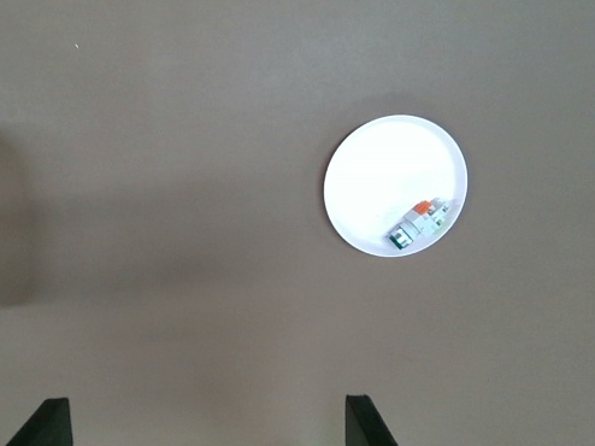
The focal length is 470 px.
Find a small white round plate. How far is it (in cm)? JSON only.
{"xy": [400, 160], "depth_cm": 60.6}
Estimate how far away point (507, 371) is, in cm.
68.2
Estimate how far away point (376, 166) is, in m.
0.608
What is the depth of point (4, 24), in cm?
57.7
